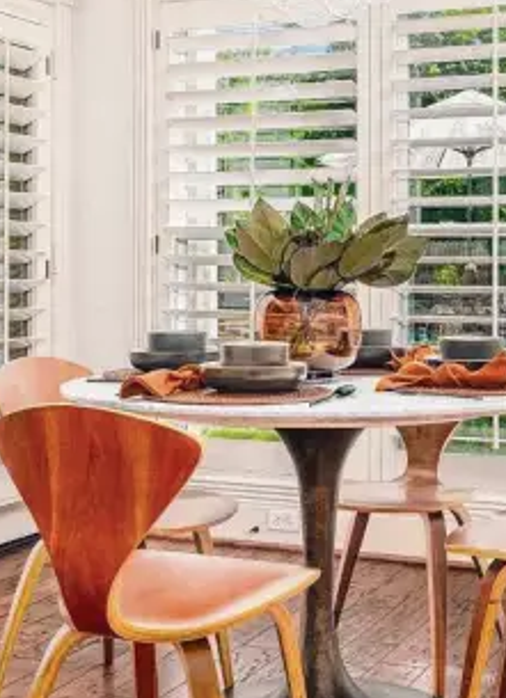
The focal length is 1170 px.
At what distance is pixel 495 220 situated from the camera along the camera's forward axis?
3986mm

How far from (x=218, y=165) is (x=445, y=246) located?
3.28ft

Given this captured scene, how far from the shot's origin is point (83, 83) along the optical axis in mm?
4772

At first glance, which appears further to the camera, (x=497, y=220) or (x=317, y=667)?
(x=497, y=220)

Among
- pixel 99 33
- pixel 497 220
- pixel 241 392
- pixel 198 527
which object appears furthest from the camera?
pixel 99 33

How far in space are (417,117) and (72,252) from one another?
1537 millimetres

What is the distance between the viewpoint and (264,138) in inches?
175

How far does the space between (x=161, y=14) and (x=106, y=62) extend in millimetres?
301

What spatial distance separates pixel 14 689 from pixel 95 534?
4.13 ft

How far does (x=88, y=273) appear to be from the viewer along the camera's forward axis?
4.79m

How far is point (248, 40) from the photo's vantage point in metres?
4.42

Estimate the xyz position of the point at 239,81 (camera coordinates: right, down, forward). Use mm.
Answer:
(-54, -1042, 4514)

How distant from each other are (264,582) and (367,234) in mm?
785

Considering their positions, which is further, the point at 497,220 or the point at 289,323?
the point at 497,220

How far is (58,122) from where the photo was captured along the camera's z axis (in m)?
4.67

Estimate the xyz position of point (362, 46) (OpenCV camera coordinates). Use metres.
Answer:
(0.40, -1.11, 4.22)

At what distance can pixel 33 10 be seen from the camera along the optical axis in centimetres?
451

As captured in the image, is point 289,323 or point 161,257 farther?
point 161,257

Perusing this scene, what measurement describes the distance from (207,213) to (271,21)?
788mm

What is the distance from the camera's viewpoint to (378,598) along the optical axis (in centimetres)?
376

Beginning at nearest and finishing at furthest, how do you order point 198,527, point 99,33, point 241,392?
point 241,392
point 198,527
point 99,33

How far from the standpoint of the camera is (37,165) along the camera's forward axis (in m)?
4.51

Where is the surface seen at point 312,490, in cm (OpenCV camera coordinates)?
(13, 31, 257)
